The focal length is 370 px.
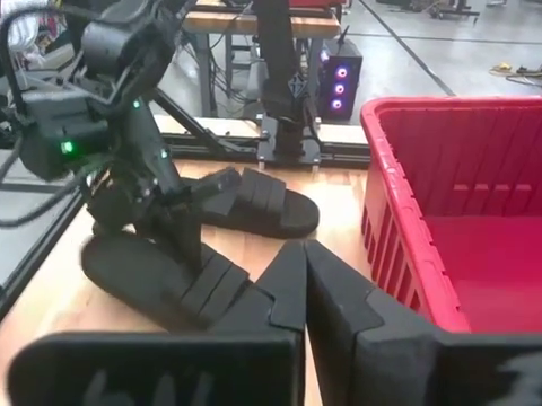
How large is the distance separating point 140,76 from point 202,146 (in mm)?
411

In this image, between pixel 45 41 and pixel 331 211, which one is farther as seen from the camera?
pixel 45 41

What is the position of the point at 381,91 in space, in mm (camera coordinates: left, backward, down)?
(-1034, -3424, -1047)

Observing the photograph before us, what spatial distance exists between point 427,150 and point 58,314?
54.9cm

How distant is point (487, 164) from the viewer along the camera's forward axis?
550 millimetres

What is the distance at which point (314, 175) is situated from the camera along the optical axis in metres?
0.72

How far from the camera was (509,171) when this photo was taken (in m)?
0.56

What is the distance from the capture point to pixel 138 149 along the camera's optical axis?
375 millimetres

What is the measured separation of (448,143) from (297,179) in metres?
0.28

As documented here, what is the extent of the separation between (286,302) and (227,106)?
2739mm

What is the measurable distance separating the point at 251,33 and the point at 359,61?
1198 millimetres

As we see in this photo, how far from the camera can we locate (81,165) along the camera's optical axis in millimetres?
343

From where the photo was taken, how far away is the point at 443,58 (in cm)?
430.1

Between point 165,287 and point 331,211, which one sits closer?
point 165,287

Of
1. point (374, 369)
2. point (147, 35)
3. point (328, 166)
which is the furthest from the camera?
point (328, 166)

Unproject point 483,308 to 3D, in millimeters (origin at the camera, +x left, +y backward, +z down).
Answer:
(-278, -475, 138)

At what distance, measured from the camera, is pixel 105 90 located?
351mm

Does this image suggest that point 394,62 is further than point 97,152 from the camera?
Yes

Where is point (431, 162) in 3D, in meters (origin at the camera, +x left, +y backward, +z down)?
(-0.243, -0.550, -0.061)

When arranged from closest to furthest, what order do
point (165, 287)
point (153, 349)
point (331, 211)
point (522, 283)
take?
point (153, 349), point (165, 287), point (522, 283), point (331, 211)

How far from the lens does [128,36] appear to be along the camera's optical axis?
0.34 metres

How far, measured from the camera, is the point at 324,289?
0.261ft

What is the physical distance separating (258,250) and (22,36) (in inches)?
110.45
